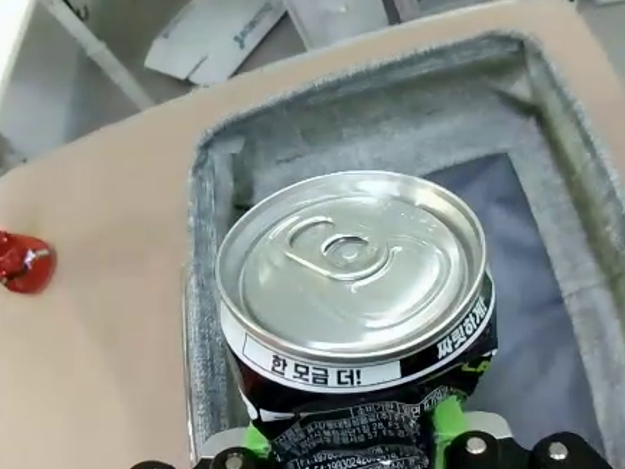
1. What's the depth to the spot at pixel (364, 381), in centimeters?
It's roughly 9.7cm from the lens.
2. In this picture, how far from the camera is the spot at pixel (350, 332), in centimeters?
Approximately 10.0cm.
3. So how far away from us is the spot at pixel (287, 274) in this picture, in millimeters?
111mm or so.
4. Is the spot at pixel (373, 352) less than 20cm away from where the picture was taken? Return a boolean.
True
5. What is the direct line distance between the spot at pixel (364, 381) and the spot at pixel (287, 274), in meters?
The distance is about 0.028m.
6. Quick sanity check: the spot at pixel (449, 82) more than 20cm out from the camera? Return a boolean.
True
